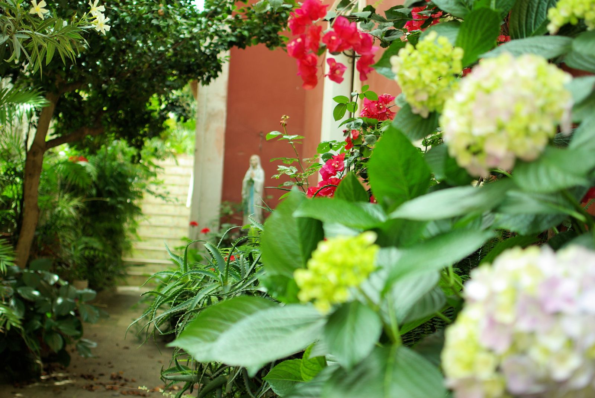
**Question:** How much distance lies between the large green leaf at x=250, y=332 and the hydrangea flower head at x=505, y=112, point to point in cm? Roughly is fine. Answer in JSON.
**Answer:** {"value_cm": 38}

**Question:** How much distance lies between the spot at pixel x=301, y=245 and the spot at pixel x=398, y=184, point to point in cm? Roughly is fine. Answer in JSON.
**Answer:** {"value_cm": 13}

**Question:** How much distance lies between the spot at pixel x=341, y=263 and the spot at pixel x=316, y=268, point to point in cm? Roughly is fine. Answer in JSON.
**Answer:** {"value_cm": 3}

**Question:** In this picture, how far from the camera is the hydrangea flower head at x=505, y=112 in cm? Roughly is fine. Answer in JSON.
**Answer:** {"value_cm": 75}

**Question:** Depth estimate for the large green leaf at x=250, y=332, please. I need it in cm. Roughly is fine. Answer in JSON.
**Answer:** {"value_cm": 77}

